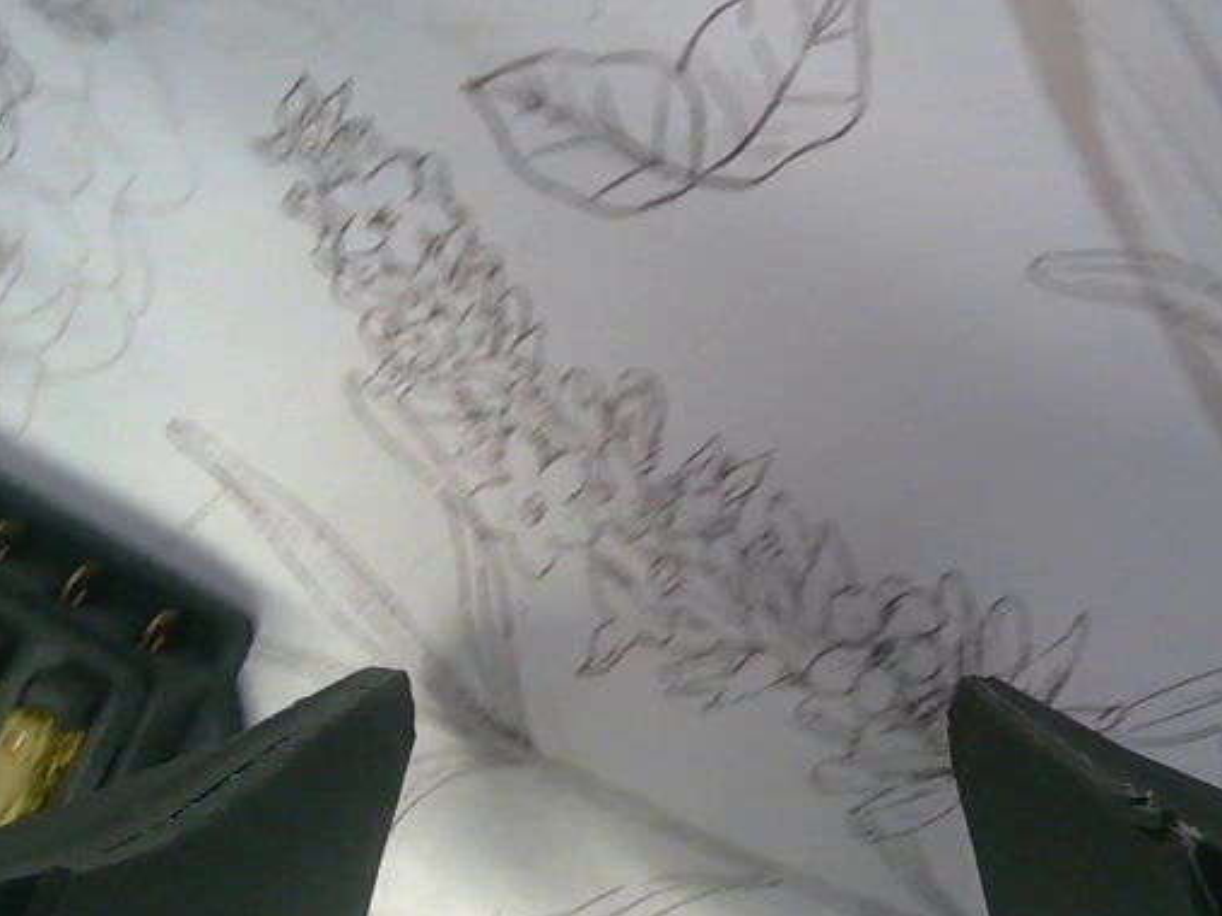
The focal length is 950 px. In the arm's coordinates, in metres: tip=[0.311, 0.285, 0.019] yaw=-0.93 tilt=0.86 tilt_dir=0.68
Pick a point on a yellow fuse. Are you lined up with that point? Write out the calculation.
Yellow fuse: pixel (37, 746)
Spot straight below the gripper: (663, 688)
Offset right in the picture ≈ -0.086 m
Offset up in the picture ≈ -0.005 m
Picture right, in the arm's axes = (cos(yaw), sin(yaw)) = (cos(-0.93), sin(-0.93)) = (0.598, -0.802)
Picture up, in the arm's axes = (-sin(yaw), cos(yaw)) = (0.802, 0.598)
Move = offset right × picture right + offset up × picture up = -0.086 × (0.598, -0.802) + (-0.005) × (0.802, 0.598) = (-0.055, 0.066) m
Goal = tip + move = (0.311, 0.285) + (-0.055, 0.066) = (0.256, 0.351) m
Distance to move = √((-0.055)² + 0.066²) = 0.086 m
Lined up (within 0.02 m)? 0.086 ≥ 0.02, so no
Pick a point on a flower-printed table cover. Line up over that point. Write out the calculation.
Flower-printed table cover: pixel (700, 382)
Spot straight below the gripper: (663, 688)
Offset right in the picture ≈ 0.006 m
Offset up in the picture ≈ 0.050 m
Picture right, in the arm's axes = (cos(yaw), sin(yaw)) = (cos(-0.93), sin(-0.93)) = (0.598, -0.802)
Picture up, in the arm's axes = (-sin(yaw), cos(yaw)) = (0.802, 0.598)
Move = offset right × picture right + offset up × picture up = 0.006 × (0.598, -0.802) + 0.050 × (0.802, 0.598) = (0.044, 0.025) m
Goal = tip + move = (0.311, 0.285) + (0.044, 0.025) = (0.355, 0.310) m
Distance to move = √(0.044² + 0.025²) = 0.051 m
Lined up before moving (within 0.02 m)? 0.051 ≥ 0.02, so no
